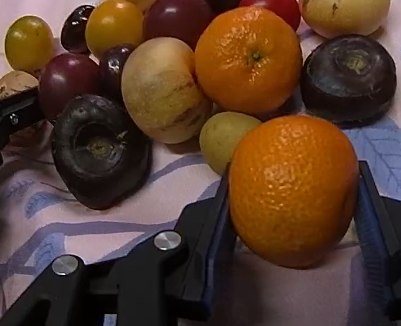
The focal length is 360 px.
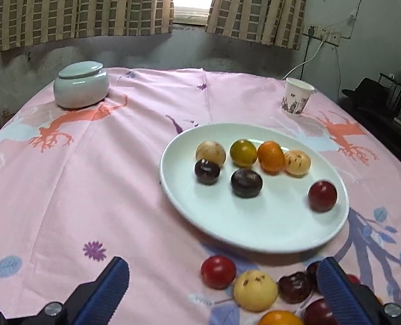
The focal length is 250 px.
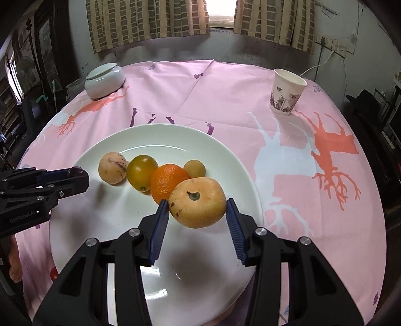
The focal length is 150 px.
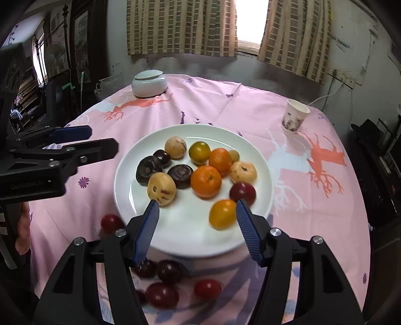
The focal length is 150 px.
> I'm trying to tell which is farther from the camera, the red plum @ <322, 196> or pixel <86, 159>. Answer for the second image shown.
pixel <86, 159>
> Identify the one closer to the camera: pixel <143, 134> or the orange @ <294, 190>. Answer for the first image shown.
orange @ <294, 190>
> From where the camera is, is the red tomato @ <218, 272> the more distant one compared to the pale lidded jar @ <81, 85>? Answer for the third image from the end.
No.
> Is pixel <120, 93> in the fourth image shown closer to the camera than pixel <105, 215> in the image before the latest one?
No.
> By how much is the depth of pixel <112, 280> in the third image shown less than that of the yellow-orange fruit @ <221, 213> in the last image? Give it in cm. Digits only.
7.2
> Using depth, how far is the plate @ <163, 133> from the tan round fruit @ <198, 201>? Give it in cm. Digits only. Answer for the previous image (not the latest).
13.1
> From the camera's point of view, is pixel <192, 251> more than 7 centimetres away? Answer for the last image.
Yes.
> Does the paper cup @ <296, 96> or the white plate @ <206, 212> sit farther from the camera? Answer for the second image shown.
paper cup
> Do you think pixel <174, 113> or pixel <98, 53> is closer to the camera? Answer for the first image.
pixel <174, 113>
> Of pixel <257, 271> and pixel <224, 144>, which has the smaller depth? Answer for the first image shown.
pixel <257, 271>
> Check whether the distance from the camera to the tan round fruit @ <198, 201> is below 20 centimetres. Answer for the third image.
Yes.
